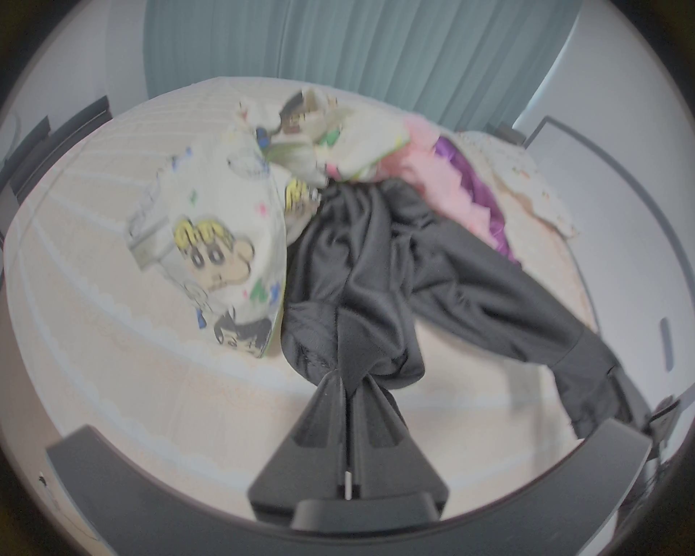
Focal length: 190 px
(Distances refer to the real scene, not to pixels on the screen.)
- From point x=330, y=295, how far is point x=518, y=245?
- approx. 0.443 meters
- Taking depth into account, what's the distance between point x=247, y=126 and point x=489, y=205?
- approx. 0.310 meters
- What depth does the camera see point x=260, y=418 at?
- approx. 0.101 meters
